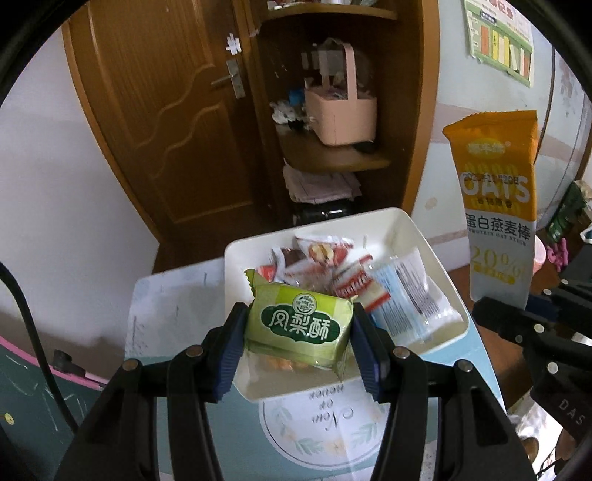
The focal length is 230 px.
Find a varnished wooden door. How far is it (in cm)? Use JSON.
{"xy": [159, 111], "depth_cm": 78.1}
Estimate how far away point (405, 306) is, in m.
0.281
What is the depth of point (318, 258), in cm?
34.0
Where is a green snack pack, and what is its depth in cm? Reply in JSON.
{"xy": [298, 326], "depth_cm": 10.6}
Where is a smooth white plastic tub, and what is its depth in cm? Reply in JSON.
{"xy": [433, 255], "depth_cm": 29.9}
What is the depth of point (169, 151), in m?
0.953
